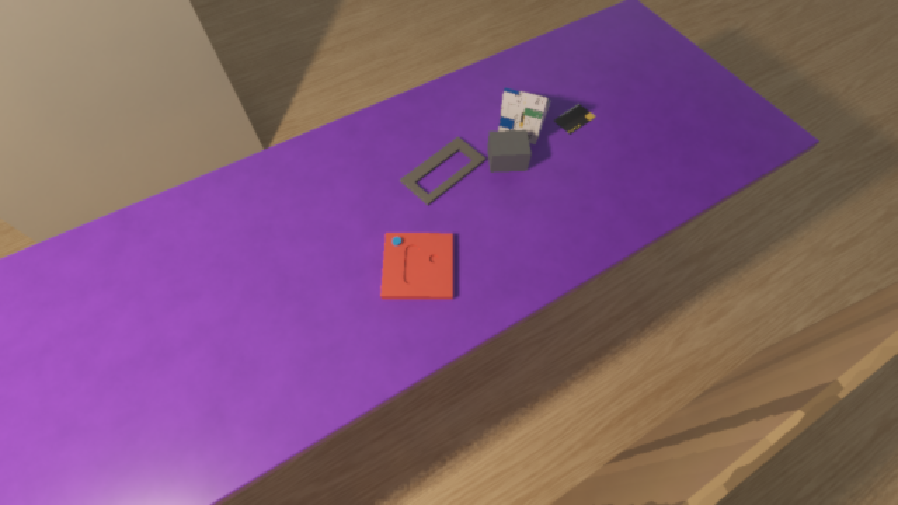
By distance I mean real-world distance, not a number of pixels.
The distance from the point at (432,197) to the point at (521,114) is 25.4 cm.
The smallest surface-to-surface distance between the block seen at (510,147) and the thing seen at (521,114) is 1.6 cm.
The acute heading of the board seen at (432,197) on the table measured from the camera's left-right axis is 44 degrees.
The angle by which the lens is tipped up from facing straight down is 29 degrees.
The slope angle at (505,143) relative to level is 0 degrees.
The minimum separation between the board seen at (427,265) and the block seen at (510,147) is 18.0 cm.
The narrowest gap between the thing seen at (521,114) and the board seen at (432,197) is 7.4 cm.
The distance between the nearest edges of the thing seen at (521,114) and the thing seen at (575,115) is 2.1 cm.
